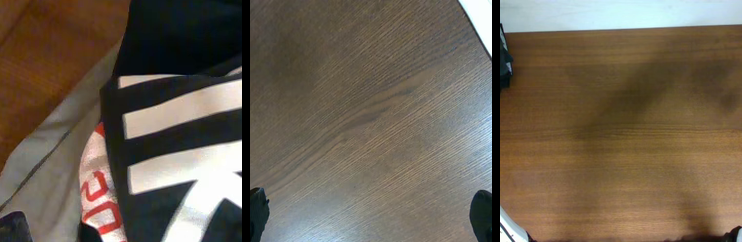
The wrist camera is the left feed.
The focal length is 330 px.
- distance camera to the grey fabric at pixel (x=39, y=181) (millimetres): 269
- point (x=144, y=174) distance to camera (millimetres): 165
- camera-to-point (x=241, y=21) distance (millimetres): 232
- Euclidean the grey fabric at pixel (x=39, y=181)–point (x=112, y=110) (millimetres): 103
